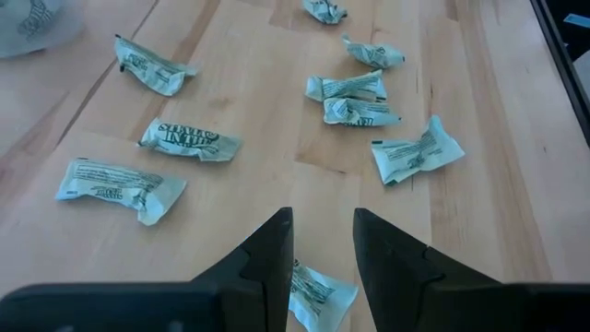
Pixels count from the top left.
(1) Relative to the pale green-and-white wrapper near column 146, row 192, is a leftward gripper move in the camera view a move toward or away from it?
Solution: toward
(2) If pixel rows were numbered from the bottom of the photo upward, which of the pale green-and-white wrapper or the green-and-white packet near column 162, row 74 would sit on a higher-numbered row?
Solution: the green-and-white packet
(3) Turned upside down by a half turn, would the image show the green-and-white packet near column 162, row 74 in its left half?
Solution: no
